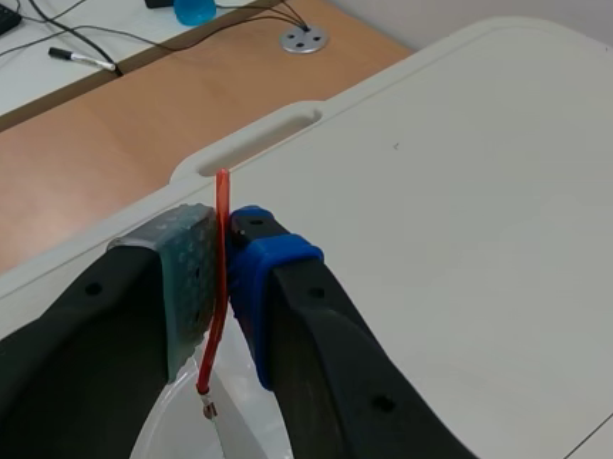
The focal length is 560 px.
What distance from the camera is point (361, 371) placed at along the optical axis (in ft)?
0.234

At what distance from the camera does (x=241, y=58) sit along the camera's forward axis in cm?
84.5

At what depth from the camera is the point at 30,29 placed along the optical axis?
0.928m

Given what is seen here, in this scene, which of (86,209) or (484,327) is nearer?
(484,327)

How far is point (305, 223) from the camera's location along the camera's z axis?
0.357 metres

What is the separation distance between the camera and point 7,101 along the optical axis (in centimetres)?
80.3

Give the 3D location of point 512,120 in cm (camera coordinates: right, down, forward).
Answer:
(14.7, -7.8, 40.4)

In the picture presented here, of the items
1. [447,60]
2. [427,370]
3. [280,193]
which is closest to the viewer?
[427,370]

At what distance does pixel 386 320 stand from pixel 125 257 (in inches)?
9.19

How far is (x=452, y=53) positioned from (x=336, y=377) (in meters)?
0.431

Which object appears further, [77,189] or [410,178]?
[77,189]

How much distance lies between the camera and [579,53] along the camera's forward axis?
1.456 feet

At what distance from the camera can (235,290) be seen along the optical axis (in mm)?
120

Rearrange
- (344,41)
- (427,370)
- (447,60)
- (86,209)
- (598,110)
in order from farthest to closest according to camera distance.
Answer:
1. (344,41)
2. (86,209)
3. (447,60)
4. (598,110)
5. (427,370)

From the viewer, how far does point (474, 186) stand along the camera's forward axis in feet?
1.208

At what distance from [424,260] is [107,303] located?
27.2 centimetres

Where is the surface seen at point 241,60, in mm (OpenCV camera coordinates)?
(-100, -259, 842)

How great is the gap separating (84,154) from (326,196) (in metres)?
0.485

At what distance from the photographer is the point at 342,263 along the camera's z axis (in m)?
0.337

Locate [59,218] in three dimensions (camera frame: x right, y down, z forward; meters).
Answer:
(-0.303, -0.014, 0.664)

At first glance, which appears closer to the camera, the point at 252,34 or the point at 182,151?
the point at 182,151

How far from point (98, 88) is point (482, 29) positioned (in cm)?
58.4

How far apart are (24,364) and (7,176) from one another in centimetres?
74.8
